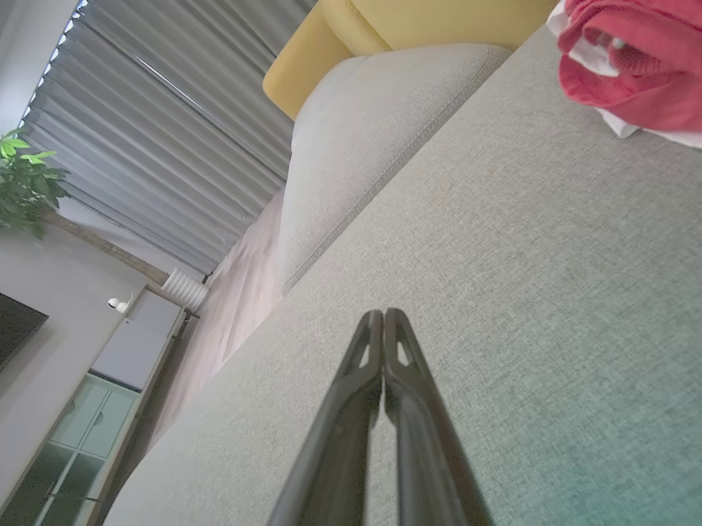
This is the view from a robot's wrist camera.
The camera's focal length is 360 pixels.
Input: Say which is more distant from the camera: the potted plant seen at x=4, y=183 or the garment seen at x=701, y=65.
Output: the potted plant
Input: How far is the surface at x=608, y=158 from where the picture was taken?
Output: ~0.17 meters
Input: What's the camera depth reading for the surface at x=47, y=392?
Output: ~2.22 meters
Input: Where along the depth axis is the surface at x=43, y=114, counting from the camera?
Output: ~3.17 meters
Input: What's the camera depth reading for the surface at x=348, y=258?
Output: ~0.35 meters
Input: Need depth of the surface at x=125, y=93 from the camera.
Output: ~3.20 meters
